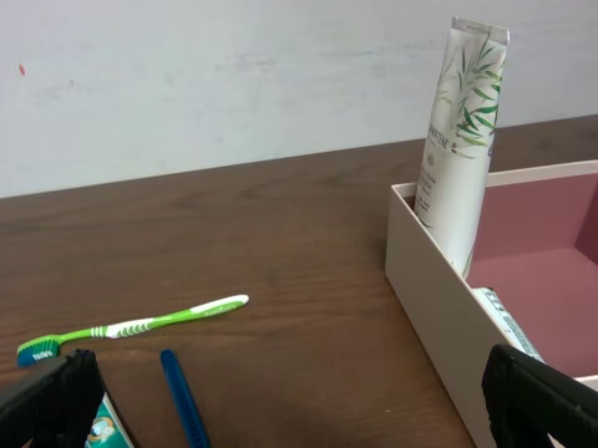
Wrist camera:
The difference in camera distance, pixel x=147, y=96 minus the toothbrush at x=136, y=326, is 21.1 cm.
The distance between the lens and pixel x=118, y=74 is 51.5 cm.
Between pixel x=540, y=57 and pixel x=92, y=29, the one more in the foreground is pixel x=92, y=29.
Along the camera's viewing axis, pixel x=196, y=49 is 52.0 cm out.
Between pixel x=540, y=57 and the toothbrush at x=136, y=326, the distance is 67.7 cm.
